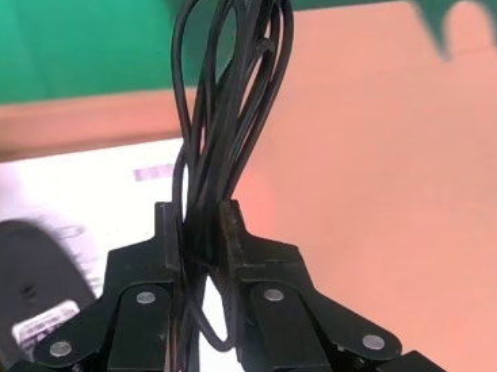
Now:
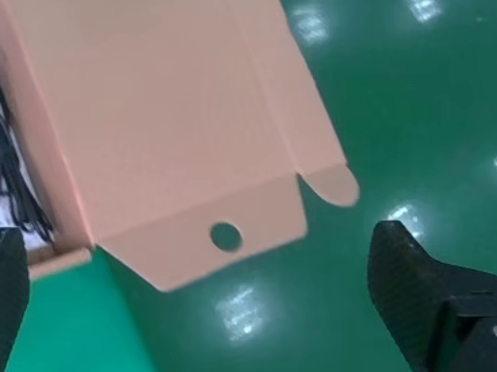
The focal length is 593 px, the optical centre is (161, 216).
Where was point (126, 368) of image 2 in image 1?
out of view
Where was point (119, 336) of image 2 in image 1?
out of view
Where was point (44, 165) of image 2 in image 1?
hidden
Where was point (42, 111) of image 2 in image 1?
hidden
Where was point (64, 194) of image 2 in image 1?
out of view
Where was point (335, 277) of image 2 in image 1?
out of view
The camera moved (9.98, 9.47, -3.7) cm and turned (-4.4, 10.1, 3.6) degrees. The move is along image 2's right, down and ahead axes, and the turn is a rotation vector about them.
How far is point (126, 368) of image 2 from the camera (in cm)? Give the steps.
Same point in image 1: out of view, so can't triangulate
Estimated depth ≈ 40.9 cm
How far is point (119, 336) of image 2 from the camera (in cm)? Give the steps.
Same point in image 1: out of view, so can't triangulate
Estimated depth ≈ 41.4 cm
